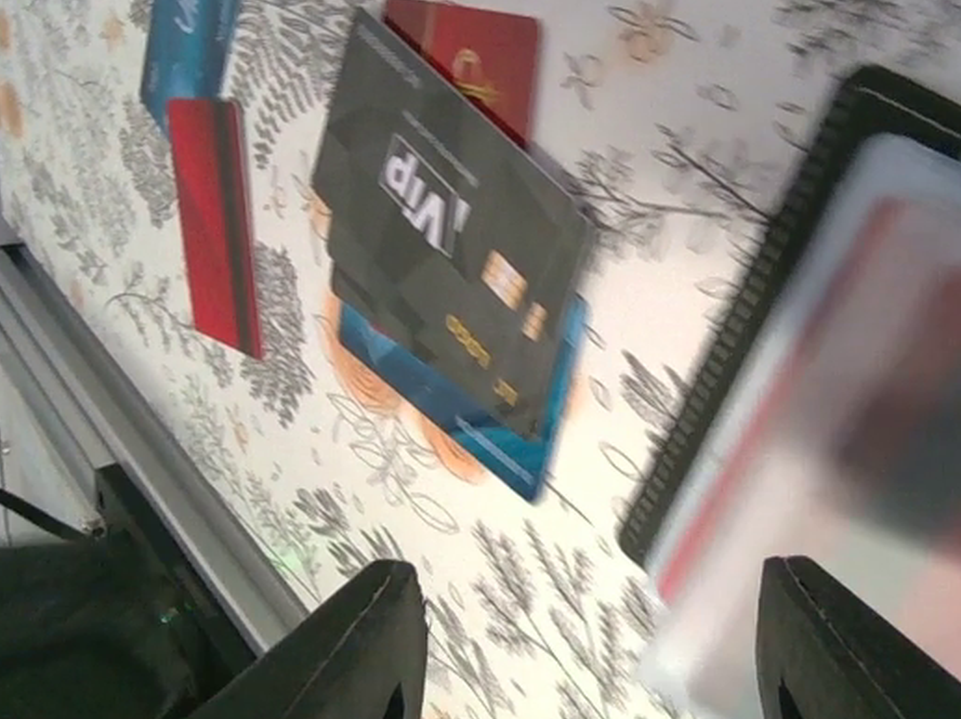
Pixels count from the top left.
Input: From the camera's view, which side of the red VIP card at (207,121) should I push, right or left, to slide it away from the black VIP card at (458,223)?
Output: Right
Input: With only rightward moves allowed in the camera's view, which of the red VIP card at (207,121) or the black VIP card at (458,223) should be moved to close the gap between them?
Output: The red VIP card
